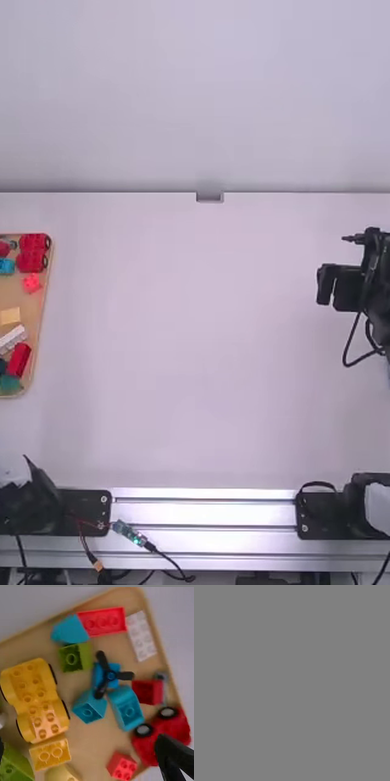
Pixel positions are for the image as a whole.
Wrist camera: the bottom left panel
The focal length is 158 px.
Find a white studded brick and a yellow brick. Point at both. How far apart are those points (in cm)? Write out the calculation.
White studded brick: at (142, 635), depth ≈ 22.4 cm
Yellow brick: at (50, 756), depth ≈ 19.9 cm
Difference across the image ≈ 20.4 cm
Depth difference = 22.4 − 19.9 = 2.5 cm
Total distance = √(difference across the image² + depth difference²) = √(20.4² + 2.5²) = 20.6 cm
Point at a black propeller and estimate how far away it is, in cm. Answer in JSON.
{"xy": [105, 677], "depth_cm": 20.1}
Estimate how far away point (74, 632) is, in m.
0.18
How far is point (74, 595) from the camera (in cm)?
20.3
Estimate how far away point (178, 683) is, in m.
0.26
